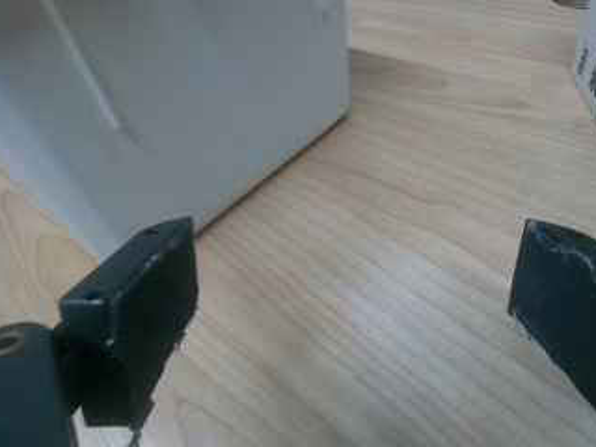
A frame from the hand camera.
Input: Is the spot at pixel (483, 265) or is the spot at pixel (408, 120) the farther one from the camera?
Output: The spot at pixel (408, 120)
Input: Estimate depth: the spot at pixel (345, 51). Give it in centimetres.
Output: 19.8 centimeters
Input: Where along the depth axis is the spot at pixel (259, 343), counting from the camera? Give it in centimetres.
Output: 14.6 centimeters
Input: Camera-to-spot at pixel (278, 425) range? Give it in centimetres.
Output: 12.5 centimeters
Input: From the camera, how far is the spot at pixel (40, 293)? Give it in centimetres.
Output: 18.1 centimeters
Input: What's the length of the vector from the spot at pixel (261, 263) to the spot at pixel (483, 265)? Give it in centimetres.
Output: 8.8 centimeters
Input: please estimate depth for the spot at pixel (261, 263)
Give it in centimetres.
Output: 17.1 centimeters
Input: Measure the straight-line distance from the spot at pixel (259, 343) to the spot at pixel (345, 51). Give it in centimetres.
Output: 14.3 centimeters
